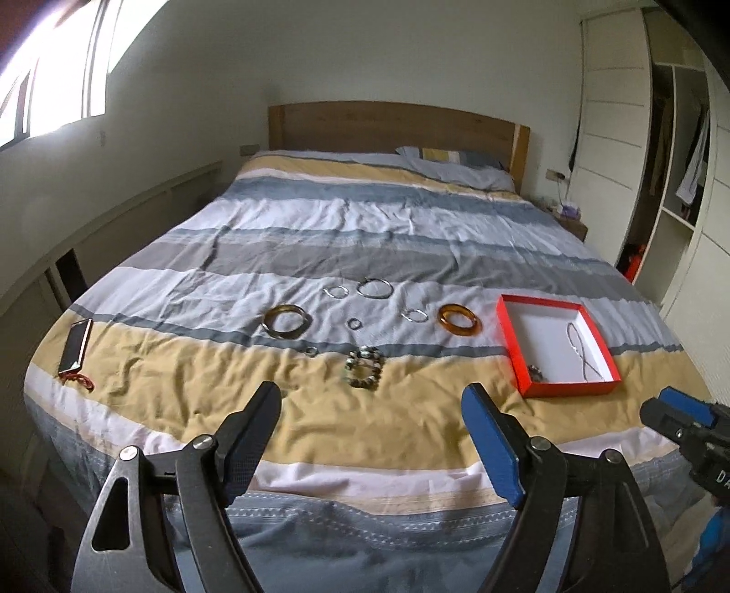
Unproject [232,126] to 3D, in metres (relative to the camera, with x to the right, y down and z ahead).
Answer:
(-1.045, -1.396, 1.598)

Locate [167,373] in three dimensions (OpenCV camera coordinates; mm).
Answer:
(-307, 95, 336)

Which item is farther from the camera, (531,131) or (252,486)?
(531,131)

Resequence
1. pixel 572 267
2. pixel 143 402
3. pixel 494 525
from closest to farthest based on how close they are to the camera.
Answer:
pixel 494 525
pixel 143 402
pixel 572 267

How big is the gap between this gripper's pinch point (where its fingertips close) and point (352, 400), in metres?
0.216

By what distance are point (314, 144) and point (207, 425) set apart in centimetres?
190.0

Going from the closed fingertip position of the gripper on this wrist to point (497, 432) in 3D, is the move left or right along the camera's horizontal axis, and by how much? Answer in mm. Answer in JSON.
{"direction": "right", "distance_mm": 43}

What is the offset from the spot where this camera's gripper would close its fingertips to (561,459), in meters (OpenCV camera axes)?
(0.057, 0.010, -0.070)

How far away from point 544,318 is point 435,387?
309 mm

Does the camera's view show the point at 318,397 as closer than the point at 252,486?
No

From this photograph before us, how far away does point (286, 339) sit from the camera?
1.378 ft

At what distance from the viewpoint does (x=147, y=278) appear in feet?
1.718

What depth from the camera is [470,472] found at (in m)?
0.262

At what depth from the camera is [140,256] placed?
1.993 ft

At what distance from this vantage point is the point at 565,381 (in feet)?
1.226

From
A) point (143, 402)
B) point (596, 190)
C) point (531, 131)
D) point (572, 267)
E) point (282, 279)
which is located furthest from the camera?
point (531, 131)

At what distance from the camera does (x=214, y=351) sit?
383 millimetres

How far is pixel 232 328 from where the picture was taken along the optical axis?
424 mm

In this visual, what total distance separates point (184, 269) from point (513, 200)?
5.064 ft

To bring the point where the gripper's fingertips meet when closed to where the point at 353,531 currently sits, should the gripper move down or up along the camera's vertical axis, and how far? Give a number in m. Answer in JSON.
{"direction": "down", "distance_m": 0.169}

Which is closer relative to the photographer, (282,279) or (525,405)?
(525,405)

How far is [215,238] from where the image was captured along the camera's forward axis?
0.690m

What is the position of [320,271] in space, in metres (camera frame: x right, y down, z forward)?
(-0.107, -0.083, 0.586)

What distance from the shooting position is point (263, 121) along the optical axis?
159.6 cm

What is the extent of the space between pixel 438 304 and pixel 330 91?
1.813 metres

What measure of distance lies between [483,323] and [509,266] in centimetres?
27.8

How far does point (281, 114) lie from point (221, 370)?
192.2 centimetres
